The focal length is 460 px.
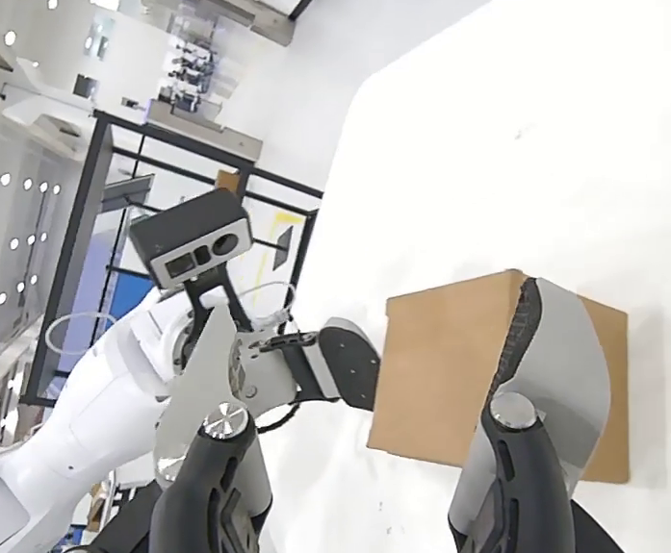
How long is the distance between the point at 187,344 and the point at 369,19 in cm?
287.7

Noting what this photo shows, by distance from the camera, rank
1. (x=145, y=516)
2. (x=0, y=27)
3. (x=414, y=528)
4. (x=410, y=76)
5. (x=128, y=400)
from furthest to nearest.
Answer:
(x=0, y=27), (x=410, y=76), (x=128, y=400), (x=414, y=528), (x=145, y=516)

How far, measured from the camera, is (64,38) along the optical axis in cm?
479.4

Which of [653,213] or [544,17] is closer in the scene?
[653,213]

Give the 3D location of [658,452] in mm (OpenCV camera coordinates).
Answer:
(137, 77, 183)

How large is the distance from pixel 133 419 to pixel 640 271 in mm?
403

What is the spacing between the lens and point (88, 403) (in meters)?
0.42

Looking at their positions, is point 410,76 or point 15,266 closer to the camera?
point 410,76

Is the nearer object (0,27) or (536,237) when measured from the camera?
(536,237)

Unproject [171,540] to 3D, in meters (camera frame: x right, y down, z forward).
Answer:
(-0.025, 0.039, 0.067)

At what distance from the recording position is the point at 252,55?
4575mm

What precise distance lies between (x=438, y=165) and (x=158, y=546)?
39.3cm

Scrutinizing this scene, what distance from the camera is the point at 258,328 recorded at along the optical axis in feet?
1.19

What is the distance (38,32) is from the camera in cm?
469.9

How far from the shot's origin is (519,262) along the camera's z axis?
292 mm

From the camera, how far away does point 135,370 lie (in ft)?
1.33

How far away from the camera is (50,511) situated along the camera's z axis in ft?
1.42

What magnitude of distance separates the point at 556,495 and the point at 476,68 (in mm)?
402

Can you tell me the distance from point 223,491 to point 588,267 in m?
0.23

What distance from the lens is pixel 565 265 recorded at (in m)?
0.26

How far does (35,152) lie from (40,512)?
5.98m

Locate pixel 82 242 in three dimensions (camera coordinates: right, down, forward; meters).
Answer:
(-0.707, -0.084, 1.303)

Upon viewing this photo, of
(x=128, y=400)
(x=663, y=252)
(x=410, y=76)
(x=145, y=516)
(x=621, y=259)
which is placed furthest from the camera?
(x=410, y=76)
